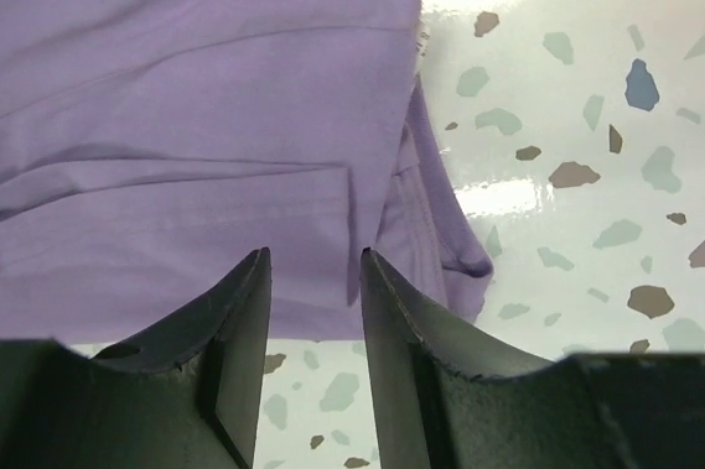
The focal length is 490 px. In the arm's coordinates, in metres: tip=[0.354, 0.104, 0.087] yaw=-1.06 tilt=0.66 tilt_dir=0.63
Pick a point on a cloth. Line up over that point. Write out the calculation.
Cloth: pixel (164, 84)
Going straight down, the gripper lands at: (328, 213)
Gap right in the picture ~ -0.072 m
Gap up in the picture ~ 0.054 m
Picture right, in the arm's axes = (cos(yaw), sin(yaw)) = (cos(-1.06), sin(-1.06)) = (0.489, -0.872)
Picture up, in the arm's axes = (-sin(yaw), cos(yaw)) = (0.872, 0.489)
Move = gap right * picture right + gap up * picture up = -0.072 * (0.489, -0.872) + 0.054 * (0.872, 0.489) = (0.012, 0.089) m
New position = tip + move = (0.354, 0.104) + (0.012, 0.089) = (0.366, 0.193) m
Length of the move = sqrt(0.012**2 + 0.089**2) = 0.090 m
Lined up to begin with (within 0.02 m)? 0.090 >= 0.02, so no
